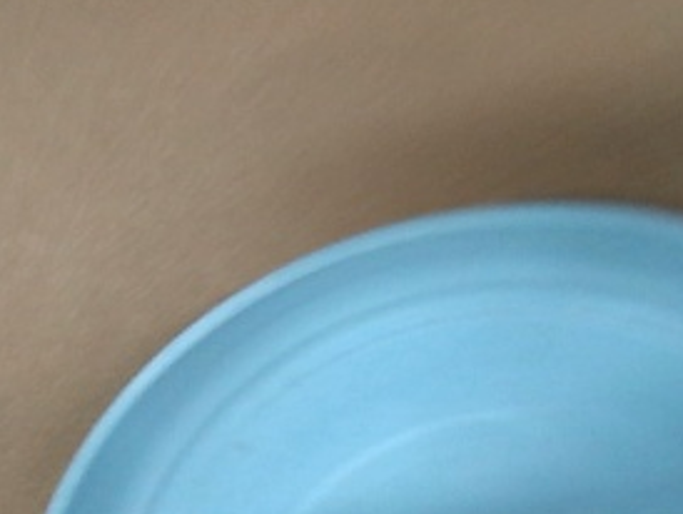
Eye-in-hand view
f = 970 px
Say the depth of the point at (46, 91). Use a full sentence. The distance from the camera to the point at (46, 91) is 0.199 m.
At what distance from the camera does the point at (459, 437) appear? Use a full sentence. The estimated depth of the point at (459, 437) from the camera is 0.189 m.
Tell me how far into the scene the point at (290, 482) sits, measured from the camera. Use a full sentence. The z-distance from the camera to the point at (290, 482) is 0.193 m.
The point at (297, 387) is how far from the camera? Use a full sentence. The point at (297, 387) has a depth from the camera of 0.189 m.
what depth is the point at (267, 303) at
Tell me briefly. The point at (267, 303) sits 0.173 m from the camera.
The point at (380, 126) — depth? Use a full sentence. The distance between the camera and the point at (380, 126) comes out to 0.192 m.
